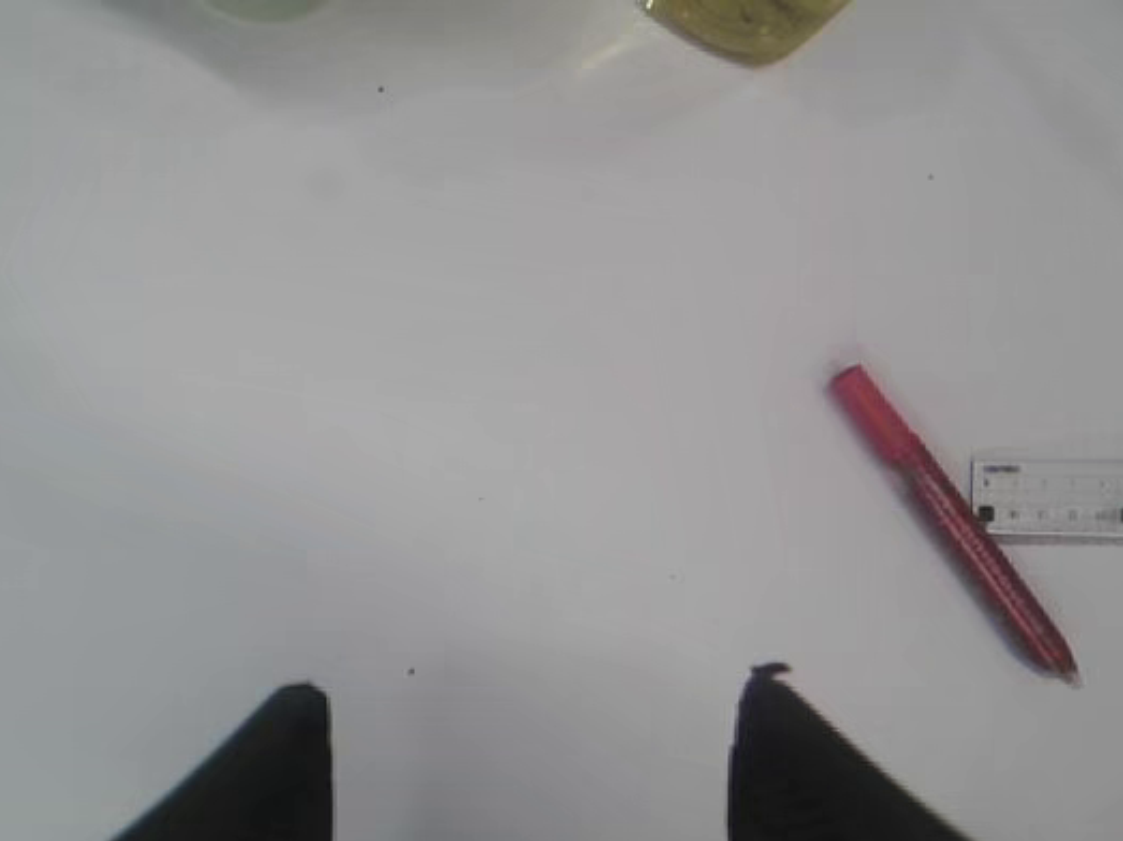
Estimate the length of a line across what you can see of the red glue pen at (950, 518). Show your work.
True span ≈ 12.8 cm
Opposite edges: (842, 372), (1068, 677)
Span in pixels = √((1068 - 842)² + (677 - 372)²) = 380 px
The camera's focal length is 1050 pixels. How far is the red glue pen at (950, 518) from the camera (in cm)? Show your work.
Depth = focal length × true span / span in pixels = 1050 × 12.8 / 380 = 35.4 cm
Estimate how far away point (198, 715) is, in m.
0.31
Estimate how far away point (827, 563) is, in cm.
34.3
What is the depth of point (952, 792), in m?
0.35
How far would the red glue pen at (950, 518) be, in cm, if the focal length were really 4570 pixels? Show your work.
Depth = focal length × true span / span in pixels = 4570 × 12.8 / 380 = 153.9 cm
